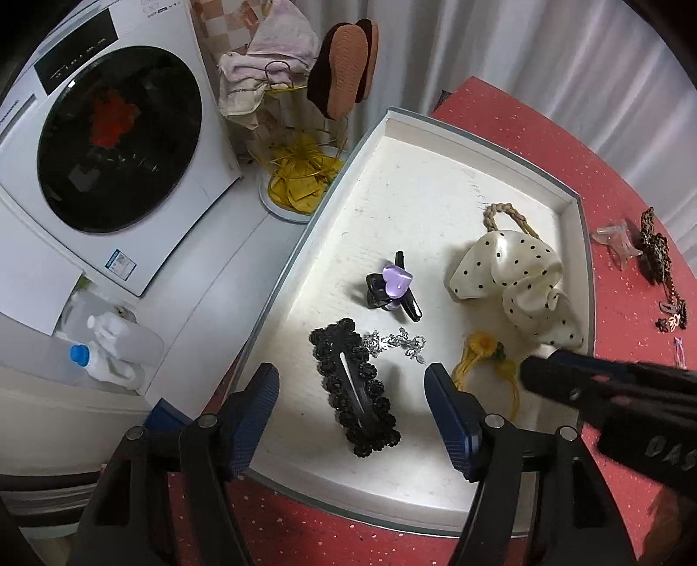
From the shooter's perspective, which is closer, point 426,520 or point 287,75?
point 426,520

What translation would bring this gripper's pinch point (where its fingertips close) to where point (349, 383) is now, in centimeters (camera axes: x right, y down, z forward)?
(-0.1, 1.3, 1.4)

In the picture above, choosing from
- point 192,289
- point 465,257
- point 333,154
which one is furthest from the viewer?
point 333,154

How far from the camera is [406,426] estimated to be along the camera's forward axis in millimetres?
141

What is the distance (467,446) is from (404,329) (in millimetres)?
98

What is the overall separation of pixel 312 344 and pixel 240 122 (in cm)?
60.9

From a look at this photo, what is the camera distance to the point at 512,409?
14.3cm

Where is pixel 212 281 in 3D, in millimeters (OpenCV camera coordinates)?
(-444, -53, 776)

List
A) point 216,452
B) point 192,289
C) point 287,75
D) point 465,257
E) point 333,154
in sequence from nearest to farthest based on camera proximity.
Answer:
point 216,452 < point 465,257 < point 287,75 < point 192,289 < point 333,154

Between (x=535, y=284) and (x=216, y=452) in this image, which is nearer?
(x=216, y=452)

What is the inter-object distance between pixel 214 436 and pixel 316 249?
0.422ft

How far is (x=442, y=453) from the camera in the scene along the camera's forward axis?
13.6 cm

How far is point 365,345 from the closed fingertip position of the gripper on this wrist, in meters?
0.029

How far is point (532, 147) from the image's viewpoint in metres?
0.254

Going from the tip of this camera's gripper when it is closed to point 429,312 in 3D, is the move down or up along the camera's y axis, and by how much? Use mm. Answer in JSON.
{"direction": "up", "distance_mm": 26}

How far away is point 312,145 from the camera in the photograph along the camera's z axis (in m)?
0.886

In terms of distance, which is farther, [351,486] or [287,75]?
[287,75]

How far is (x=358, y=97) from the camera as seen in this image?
54.3 centimetres

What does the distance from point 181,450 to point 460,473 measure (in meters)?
0.152

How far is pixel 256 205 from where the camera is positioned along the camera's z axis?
0.877 m

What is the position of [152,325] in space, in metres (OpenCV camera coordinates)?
(-0.665, 0.090, 0.715)

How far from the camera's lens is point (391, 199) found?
7.75 inches

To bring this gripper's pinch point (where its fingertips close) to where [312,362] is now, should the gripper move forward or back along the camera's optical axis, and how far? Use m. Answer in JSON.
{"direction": "forward", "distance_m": 0.024}

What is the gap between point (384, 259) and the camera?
17.8cm

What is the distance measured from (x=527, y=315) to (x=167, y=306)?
3.067ft

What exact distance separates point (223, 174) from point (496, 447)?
1.005m

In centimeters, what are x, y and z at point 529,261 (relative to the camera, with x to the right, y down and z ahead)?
(9.6, -2.0, 12.2)
